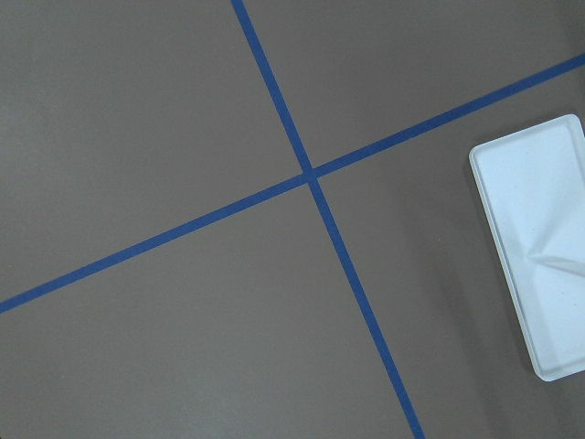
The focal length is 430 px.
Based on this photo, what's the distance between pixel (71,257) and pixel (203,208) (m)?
~0.140 m.
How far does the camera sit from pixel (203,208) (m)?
~0.415 m.
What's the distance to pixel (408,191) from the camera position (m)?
~0.411 m.
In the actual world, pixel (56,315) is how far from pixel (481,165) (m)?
~0.443 m.
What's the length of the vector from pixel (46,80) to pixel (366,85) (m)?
~0.306 m.
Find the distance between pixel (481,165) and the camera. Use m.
~0.405 m.
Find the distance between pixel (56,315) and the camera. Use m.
~0.425 m.
